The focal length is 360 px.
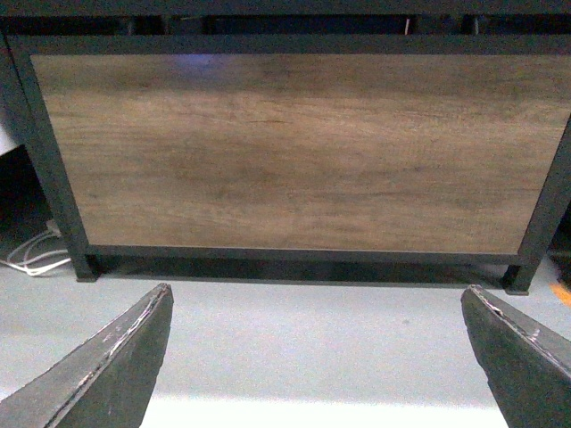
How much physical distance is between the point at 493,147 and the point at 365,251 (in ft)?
1.022

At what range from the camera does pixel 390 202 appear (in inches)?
27.41

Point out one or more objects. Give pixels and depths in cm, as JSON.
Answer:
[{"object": "wood panel", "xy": [294, 152], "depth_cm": 64.7}]

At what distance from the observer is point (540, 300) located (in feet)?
2.617

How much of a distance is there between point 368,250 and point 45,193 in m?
0.682

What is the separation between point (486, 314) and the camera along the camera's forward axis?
0.289 ft

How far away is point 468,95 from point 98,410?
0.659 m

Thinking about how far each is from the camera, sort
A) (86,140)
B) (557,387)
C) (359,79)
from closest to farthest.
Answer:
(557,387) < (359,79) < (86,140)

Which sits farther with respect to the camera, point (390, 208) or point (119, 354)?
point (390, 208)

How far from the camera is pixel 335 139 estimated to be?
2.069 feet

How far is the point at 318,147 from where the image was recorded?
640 mm

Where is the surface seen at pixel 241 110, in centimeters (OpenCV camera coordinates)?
(-7.6, -18.6, 61.0)

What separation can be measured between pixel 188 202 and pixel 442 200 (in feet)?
1.641

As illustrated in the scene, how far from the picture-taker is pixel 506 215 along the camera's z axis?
27.64 inches

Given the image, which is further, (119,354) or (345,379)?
(345,379)

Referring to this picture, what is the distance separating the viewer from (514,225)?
0.713 meters

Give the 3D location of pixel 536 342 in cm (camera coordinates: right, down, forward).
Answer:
(5.3, 2.6, 7.4)

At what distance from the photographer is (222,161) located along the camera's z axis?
0.664 metres
